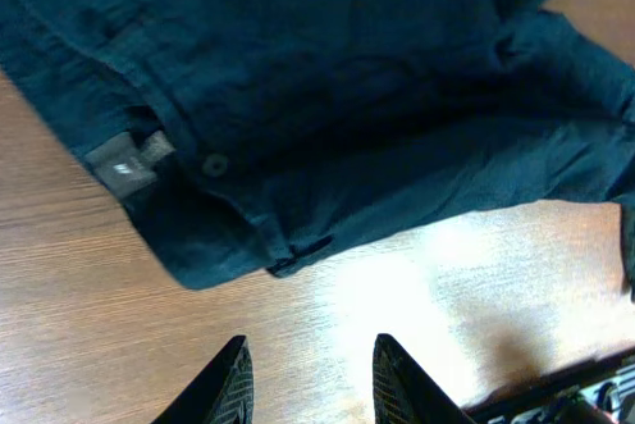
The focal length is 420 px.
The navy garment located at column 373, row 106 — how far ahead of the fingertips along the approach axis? 0.245 m.
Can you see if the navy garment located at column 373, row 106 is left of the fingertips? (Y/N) N.
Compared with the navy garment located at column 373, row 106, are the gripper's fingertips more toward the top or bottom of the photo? Bottom.
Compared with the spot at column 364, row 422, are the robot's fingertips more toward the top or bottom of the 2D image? Top.
